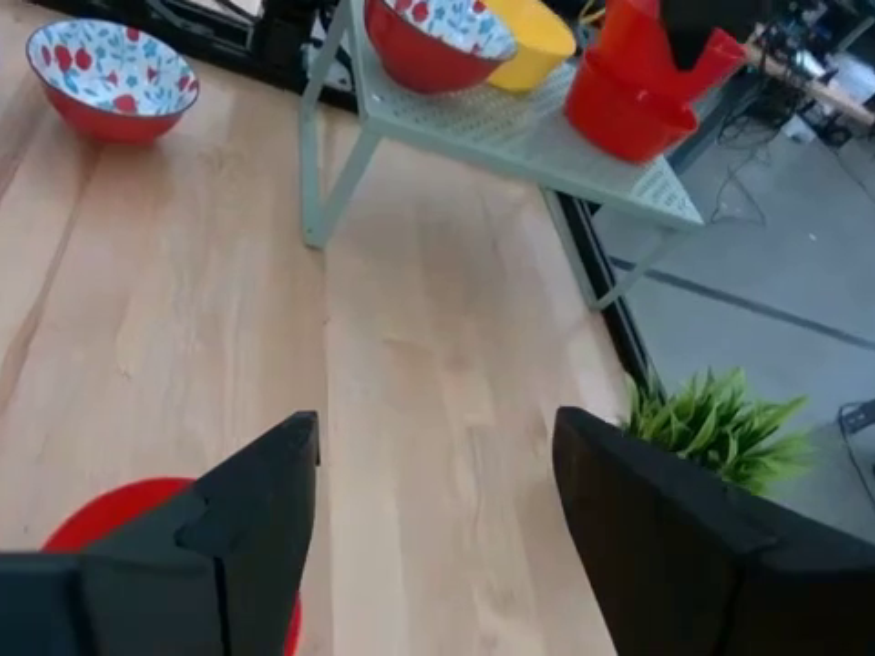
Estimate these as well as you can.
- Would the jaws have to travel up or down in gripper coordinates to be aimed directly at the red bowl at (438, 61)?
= up
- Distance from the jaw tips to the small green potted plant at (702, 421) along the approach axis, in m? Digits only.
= 0.214
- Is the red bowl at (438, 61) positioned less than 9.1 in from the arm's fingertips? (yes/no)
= No.
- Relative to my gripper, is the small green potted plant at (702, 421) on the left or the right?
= right
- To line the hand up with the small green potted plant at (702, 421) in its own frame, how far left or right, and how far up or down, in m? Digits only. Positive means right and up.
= (0.186, -0.118)
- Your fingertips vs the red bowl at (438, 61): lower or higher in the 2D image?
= Lower.
